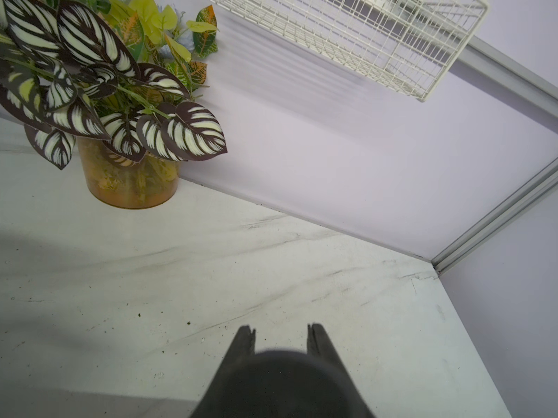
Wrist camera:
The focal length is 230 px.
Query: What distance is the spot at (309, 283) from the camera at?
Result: 436 mm.
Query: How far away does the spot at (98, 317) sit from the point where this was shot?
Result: 282 mm.
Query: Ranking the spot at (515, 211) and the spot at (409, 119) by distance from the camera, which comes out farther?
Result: The spot at (515, 211).
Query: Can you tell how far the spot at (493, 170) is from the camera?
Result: 499 mm.
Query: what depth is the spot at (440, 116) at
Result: 431 mm.
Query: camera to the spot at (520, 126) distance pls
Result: 436 mm.
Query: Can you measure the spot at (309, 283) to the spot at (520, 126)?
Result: 480 mm.
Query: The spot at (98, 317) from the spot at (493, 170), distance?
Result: 733 mm.
